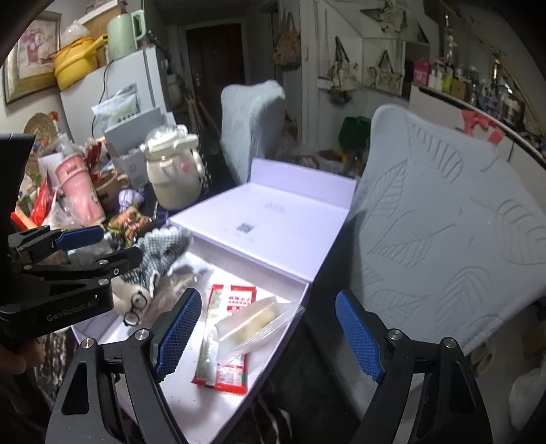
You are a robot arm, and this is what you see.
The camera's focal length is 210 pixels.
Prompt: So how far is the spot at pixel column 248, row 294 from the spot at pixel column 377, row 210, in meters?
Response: 0.284 m

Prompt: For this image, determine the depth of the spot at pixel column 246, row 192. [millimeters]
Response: 396 mm

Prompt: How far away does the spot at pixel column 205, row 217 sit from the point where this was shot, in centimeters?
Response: 29.7 cm

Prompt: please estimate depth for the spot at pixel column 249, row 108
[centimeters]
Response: 52.3 cm

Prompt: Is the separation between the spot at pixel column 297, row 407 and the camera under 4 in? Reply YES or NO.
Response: NO

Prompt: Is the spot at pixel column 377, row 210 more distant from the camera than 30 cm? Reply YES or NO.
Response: YES

